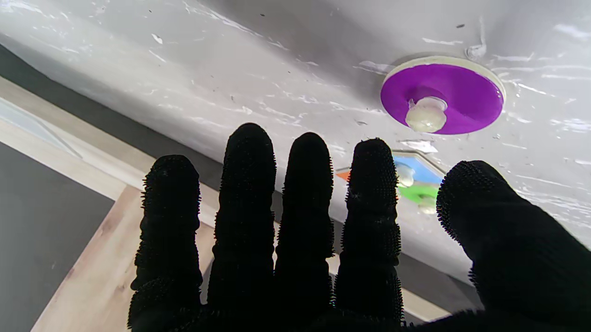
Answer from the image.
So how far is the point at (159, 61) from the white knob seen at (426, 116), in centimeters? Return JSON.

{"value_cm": 18.1}

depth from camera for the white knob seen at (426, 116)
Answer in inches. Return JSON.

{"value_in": 3.8}

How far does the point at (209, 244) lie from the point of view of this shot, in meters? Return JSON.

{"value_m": 0.470}

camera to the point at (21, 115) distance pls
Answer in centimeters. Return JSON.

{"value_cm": 43.4}

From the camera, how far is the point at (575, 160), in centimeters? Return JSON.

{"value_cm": 9.9}

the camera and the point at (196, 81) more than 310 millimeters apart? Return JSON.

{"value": false}

